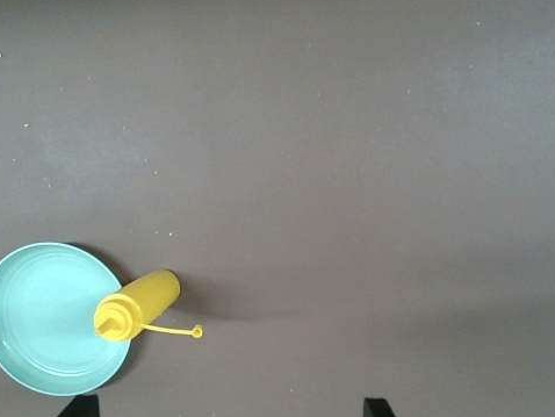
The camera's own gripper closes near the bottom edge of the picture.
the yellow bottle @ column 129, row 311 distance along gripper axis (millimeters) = 257
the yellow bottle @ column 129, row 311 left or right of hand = left
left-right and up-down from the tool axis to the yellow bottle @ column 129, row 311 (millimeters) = left by 114, down by 33
